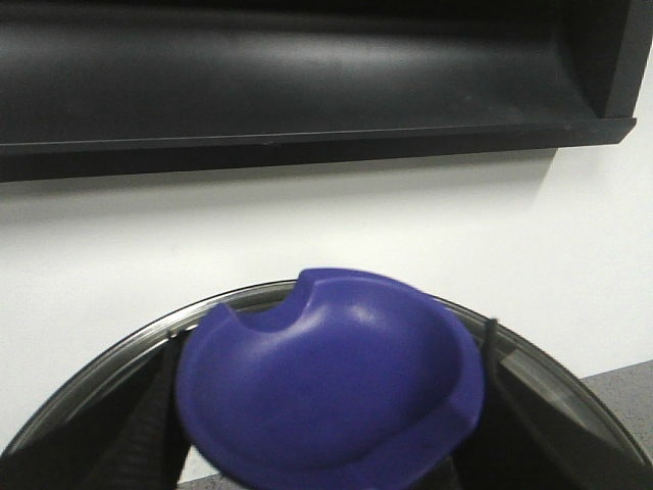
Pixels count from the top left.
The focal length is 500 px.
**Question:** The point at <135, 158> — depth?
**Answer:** 12.1 inches

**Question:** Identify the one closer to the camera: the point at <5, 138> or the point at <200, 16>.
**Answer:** the point at <5, 138>

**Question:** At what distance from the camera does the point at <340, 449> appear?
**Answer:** 3.4 inches

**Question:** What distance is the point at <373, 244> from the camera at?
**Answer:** 18.2 inches

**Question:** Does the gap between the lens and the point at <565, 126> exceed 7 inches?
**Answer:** yes

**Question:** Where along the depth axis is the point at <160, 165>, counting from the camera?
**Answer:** 12.5 inches

